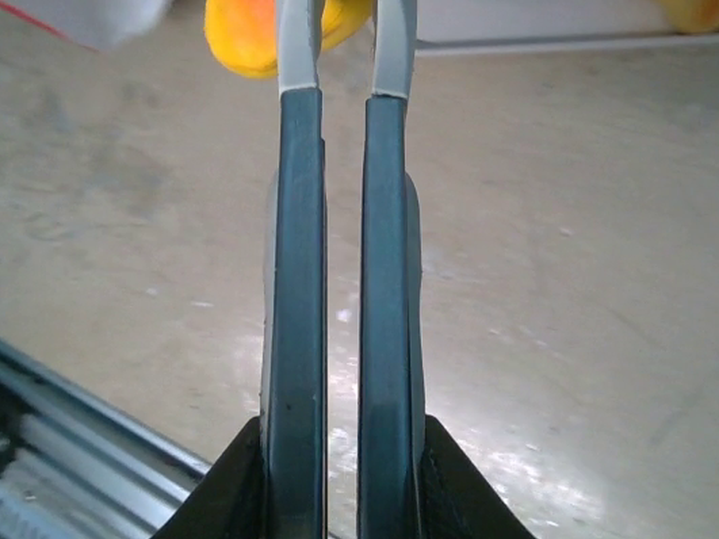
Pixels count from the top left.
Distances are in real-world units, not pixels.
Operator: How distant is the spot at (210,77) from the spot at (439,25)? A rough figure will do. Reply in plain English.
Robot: Somewhere around 14 centimetres.
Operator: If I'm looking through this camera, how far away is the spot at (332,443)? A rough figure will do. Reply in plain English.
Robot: Around 31 centimetres.
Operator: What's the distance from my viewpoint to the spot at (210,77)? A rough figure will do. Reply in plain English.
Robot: Depth: 32 centimetres.
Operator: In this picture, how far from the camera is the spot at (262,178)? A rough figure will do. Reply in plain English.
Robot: About 31 centimetres from the camera.
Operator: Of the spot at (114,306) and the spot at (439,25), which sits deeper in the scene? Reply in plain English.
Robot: I'd go with the spot at (114,306).
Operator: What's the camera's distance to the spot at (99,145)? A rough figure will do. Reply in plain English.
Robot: Roughly 35 centimetres from the viewpoint.
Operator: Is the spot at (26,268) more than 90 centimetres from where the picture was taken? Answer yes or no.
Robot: No.
